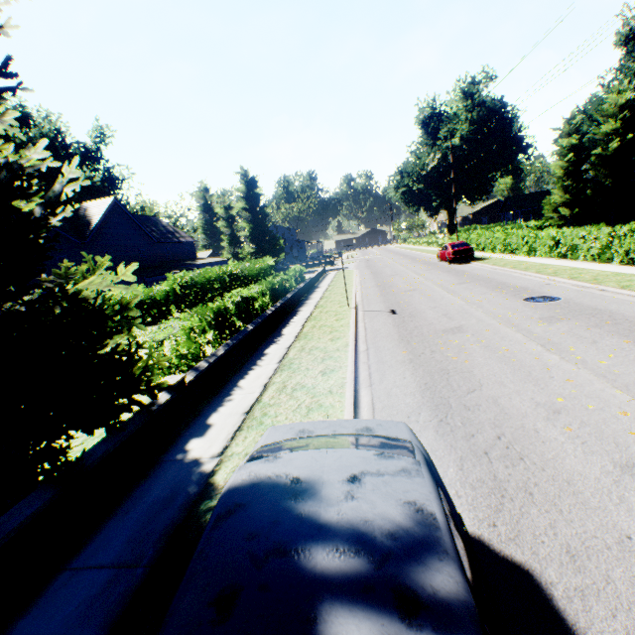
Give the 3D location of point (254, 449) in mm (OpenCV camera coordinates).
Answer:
(-626, 1317, 3156)

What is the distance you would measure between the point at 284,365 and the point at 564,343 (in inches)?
268

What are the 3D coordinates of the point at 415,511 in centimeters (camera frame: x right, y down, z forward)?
(54, 106, 174)

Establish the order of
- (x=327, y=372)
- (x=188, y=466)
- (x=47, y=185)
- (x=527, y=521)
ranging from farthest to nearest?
(x=47, y=185) → (x=327, y=372) → (x=188, y=466) → (x=527, y=521)

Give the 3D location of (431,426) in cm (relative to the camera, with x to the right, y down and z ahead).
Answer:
(184, 176, 516)

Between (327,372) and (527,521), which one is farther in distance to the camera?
(327,372)

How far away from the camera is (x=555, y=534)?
3121mm

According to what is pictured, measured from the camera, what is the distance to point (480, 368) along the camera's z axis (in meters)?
6.84

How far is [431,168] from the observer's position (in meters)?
48.2

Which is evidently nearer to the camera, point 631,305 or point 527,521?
point 527,521

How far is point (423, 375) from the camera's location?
698 centimetres

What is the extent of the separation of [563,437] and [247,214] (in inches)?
1950

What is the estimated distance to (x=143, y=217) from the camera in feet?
144

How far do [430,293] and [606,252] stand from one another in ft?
27.5

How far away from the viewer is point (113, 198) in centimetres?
3203

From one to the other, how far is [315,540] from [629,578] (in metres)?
3.02

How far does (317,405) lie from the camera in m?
6.22

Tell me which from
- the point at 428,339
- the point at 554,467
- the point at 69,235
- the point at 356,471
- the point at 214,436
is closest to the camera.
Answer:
the point at 356,471

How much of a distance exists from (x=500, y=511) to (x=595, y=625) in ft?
3.57

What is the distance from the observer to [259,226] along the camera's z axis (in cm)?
4788

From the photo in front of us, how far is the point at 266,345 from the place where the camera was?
35.9 ft

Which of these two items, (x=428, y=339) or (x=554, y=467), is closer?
(x=554, y=467)

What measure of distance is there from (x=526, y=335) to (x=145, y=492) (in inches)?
352
